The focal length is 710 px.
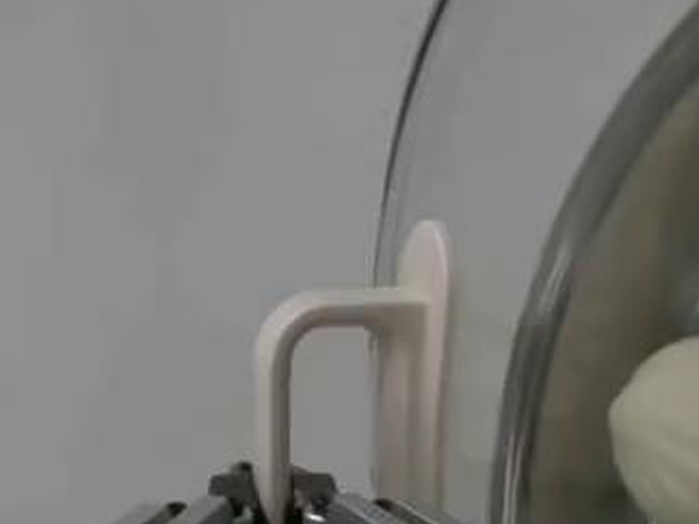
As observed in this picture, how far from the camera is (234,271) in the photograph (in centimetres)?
53.4

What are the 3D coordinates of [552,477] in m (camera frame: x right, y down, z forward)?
(0.088, 0.095, 0.324)

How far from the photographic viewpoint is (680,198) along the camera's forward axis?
0.306 meters

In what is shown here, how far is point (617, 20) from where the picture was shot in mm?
542

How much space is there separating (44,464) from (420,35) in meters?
0.435

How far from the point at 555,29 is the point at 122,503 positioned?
48.3cm

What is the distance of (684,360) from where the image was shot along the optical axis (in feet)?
0.938

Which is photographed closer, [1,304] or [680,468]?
[680,468]

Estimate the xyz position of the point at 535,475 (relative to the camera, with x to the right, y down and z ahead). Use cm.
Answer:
(8.1, 9.5, 32.5)

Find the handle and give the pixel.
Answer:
(407, 397)

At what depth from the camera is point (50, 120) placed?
50.3cm

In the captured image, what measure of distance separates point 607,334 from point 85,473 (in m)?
0.410

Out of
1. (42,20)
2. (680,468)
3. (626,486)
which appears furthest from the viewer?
(42,20)

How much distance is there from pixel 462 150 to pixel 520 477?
0.283m

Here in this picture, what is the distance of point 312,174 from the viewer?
1.749ft

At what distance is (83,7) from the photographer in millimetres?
497

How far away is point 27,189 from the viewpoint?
50.7 cm

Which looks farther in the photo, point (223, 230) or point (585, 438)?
point (223, 230)
